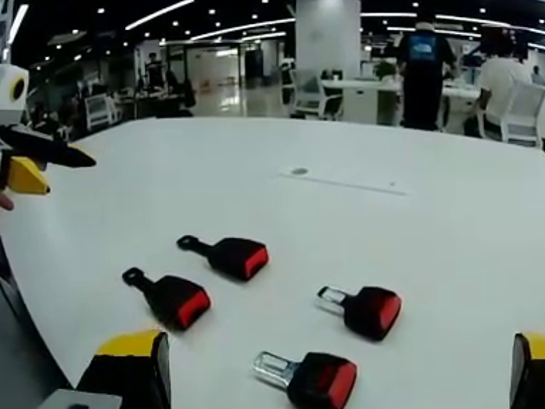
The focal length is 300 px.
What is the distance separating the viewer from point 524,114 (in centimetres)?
171.1

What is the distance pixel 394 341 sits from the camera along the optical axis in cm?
26.5

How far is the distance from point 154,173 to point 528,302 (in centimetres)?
92.1

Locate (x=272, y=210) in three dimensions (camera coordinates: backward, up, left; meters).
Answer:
(-0.568, -0.010, 0.000)

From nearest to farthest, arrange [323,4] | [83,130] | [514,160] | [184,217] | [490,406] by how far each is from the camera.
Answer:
[490,406], [184,217], [514,160], [83,130], [323,4]

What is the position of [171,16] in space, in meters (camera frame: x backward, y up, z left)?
(-5.812, 4.326, 2.585)

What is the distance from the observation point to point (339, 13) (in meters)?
4.35

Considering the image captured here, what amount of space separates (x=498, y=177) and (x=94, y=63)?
22.806ft

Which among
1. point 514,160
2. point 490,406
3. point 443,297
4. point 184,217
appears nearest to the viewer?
point 490,406

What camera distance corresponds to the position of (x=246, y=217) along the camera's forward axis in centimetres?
54.9

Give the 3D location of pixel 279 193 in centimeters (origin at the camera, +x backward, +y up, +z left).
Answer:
(-63.6, 2.4, -1.5)

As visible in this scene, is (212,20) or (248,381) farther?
(212,20)

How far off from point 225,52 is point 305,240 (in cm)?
672.9

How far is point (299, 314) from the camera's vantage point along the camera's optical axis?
321 mm

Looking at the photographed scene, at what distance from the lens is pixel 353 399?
21.4 cm

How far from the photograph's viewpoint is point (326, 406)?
0.640 feet

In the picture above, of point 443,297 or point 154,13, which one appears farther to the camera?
point 154,13

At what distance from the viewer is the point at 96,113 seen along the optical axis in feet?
11.82

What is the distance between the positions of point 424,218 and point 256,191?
34.9cm

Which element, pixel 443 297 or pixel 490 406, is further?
pixel 443 297

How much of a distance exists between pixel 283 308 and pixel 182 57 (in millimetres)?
6759

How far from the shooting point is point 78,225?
22.83 inches

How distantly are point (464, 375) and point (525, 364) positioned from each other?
204 millimetres
